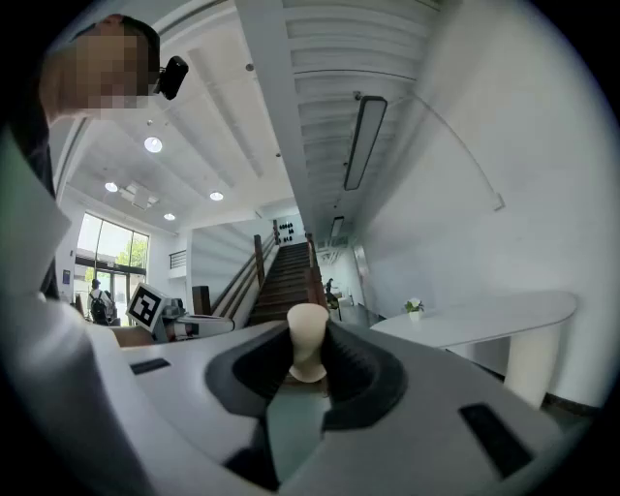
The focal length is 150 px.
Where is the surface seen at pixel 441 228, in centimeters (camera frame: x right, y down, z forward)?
(123.3, -20.5, 111.8)

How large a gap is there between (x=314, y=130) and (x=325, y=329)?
1776mm

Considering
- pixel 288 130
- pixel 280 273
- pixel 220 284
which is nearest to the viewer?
pixel 288 130

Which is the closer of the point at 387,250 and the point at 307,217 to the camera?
the point at 387,250

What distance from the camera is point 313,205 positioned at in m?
2.84

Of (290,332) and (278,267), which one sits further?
(278,267)

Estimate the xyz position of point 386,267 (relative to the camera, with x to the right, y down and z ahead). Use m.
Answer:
(1.372, 0.340, 2.526)

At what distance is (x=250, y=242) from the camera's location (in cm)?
343.9

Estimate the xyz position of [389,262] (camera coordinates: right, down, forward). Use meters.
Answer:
(1.348, 0.216, 2.346)

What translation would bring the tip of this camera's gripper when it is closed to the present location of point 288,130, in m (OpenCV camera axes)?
(-0.197, -1.073, 0.927)

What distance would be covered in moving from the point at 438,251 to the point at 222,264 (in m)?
2.91

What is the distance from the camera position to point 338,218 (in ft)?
9.41

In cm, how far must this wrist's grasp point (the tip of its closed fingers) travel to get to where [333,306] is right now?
379.8

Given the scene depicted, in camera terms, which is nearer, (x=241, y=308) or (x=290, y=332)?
(x=290, y=332)

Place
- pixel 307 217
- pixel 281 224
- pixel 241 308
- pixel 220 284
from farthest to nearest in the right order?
pixel 281 224 → pixel 307 217 → pixel 241 308 → pixel 220 284

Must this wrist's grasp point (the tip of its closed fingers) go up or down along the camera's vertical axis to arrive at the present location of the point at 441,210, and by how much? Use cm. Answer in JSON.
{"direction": "up", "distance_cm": 41.6}

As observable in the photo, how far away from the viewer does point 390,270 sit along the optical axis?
2.34 metres

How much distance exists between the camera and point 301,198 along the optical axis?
7.115ft

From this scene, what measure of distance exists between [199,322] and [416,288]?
219.8 centimetres

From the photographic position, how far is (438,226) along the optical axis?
115.0 cm

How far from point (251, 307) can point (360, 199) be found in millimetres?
3135

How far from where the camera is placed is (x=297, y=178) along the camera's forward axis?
1.72m

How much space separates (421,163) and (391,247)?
1.36m

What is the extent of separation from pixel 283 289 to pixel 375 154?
2997mm

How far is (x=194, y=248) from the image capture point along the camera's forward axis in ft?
5.25

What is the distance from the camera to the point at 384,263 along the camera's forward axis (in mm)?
2580

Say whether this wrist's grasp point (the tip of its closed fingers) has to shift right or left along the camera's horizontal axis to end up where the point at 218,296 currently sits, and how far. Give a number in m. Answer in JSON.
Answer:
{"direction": "left", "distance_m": 1.355}
